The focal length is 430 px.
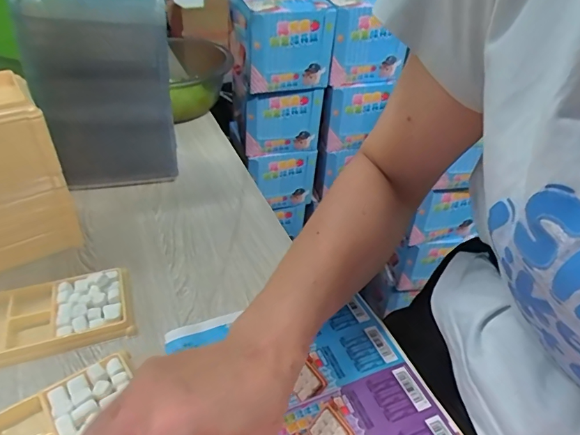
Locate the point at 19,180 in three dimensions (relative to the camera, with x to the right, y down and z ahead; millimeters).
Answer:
(-237, -33, 362)

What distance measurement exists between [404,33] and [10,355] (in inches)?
14.41

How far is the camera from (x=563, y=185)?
17.5cm

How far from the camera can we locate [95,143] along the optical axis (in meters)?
0.469

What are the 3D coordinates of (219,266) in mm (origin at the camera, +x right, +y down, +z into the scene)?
(-70, 48, 414)

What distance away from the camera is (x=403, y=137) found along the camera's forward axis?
0.329m

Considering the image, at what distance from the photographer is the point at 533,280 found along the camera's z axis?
0.656ft

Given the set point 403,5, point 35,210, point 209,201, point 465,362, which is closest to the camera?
point 403,5

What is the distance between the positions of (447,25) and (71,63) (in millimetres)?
352

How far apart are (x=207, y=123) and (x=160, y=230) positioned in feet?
0.897

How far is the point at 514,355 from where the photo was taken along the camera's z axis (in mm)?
290

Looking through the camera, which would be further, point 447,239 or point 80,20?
point 447,239

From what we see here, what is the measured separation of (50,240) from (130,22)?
228 mm

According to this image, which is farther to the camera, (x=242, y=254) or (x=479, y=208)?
(x=242, y=254)

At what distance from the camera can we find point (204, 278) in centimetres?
40.3

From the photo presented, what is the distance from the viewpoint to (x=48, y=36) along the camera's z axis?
400mm

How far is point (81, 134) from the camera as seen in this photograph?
0.458 metres

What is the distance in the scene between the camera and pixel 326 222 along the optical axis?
1.088 ft

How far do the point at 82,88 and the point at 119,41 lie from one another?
0.064 meters

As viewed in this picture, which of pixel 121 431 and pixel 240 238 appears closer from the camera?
pixel 121 431

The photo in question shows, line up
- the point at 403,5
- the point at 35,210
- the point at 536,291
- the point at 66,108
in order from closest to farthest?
1. the point at 536,291
2. the point at 403,5
3. the point at 35,210
4. the point at 66,108

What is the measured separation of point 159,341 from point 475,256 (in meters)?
0.286

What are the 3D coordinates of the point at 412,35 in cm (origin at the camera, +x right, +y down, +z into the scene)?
(7.6, -11.4, 27.1)
